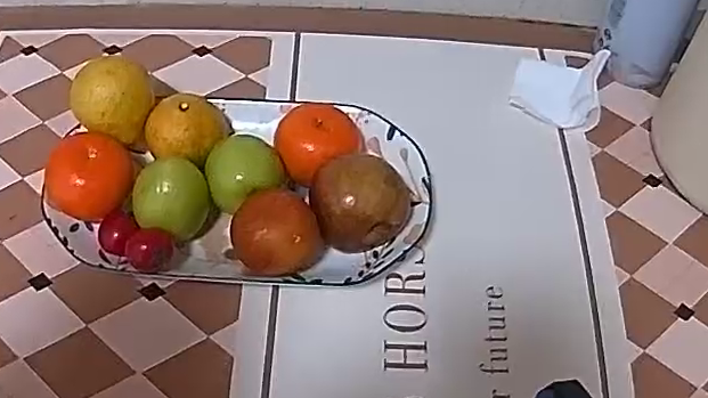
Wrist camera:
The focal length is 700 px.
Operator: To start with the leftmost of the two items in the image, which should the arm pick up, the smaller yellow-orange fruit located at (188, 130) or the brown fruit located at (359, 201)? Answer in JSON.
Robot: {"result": "the smaller yellow-orange fruit"}
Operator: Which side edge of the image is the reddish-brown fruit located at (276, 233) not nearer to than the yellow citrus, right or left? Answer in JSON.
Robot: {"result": "left"}
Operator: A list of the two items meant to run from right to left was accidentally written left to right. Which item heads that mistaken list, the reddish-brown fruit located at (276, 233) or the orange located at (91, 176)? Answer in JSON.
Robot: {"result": "the orange"}
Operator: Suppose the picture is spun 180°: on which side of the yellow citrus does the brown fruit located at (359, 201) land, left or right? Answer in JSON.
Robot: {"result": "left"}
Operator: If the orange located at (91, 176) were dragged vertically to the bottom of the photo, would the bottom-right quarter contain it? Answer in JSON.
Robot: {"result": "no"}
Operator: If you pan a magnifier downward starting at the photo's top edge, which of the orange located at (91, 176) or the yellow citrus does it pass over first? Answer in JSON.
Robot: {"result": "the yellow citrus"}
